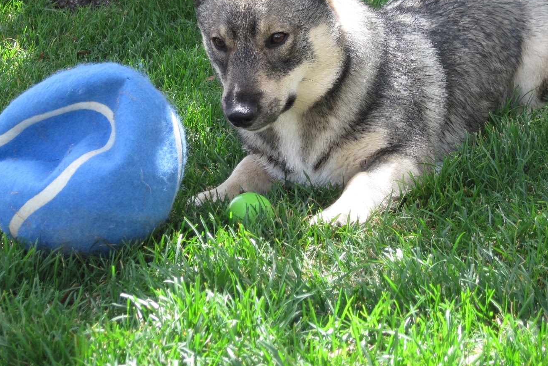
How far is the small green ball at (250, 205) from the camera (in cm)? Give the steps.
Edge pixels: (227, 210), (270, 203)
Physical span ≈ 19.2 cm
Span in the image = sqrt((270 - 227)^2 + (210 - 203)^2) = 44 px
Focal length ≈ 610 px
Depth = focal length * physical span / span in the image = 610 * 19.2 / 44 = 266.2 cm
